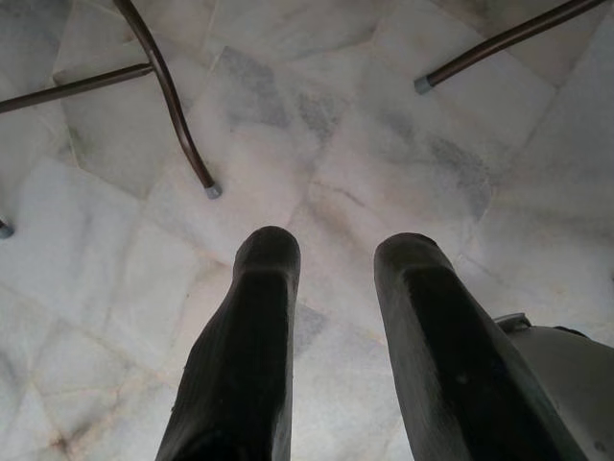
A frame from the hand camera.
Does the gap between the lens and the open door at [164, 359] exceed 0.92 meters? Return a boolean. This photo doesn't show any open door.
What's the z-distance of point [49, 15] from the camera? ~0.822 meters
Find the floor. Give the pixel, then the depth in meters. [317, 173], 0.658 meters
